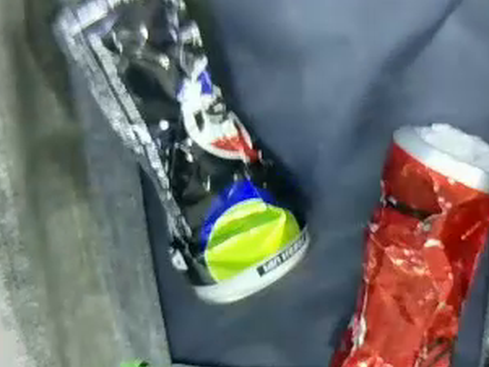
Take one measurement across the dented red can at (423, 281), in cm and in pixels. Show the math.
Actual span ≈ 4.3 cm
Edge pixels: (363, 265), (470, 294)
Span in the image = sqrt((470 - 363)^2 + (294 - 265)^2) = 111 px
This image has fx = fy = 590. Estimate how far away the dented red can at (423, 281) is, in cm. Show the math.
Distance = focal length * actual span / span in the image = 590 * 4.3 / 111 = 22.9 cm
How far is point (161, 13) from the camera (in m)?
0.21
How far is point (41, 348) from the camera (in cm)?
22.0
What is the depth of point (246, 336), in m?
0.29
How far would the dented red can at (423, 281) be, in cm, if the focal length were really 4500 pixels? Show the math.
Distance = focal length * actual span / span in the image = 4500 * 4.3 / 111 = 174.3 cm
